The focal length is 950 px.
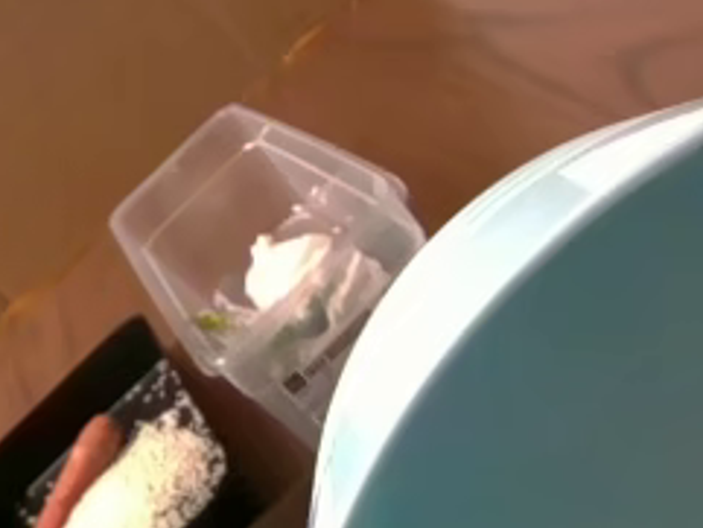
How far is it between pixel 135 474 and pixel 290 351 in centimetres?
21.0

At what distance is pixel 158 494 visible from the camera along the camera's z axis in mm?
570

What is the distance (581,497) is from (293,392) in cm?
33.5

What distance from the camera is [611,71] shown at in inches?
23.95

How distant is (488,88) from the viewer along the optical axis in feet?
2.301

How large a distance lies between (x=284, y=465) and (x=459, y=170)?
0.774 ft

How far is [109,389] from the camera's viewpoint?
69.5 cm

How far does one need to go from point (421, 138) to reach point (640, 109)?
0.190 metres

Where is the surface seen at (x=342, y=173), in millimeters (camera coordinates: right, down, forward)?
(-6, -51, 542)

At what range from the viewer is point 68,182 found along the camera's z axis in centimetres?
101.8

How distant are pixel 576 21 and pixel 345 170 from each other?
256 millimetres

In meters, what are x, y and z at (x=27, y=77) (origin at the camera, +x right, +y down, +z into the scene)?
(-0.338, -0.194, 0.970)

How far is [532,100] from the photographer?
64.5cm

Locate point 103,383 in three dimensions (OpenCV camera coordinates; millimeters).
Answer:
(-186, 89, 693)

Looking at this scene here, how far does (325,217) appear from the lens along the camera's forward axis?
69.7cm

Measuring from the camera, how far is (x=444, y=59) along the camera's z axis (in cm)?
78.8

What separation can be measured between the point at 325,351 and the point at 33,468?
0.336 m

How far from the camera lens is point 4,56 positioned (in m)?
0.956
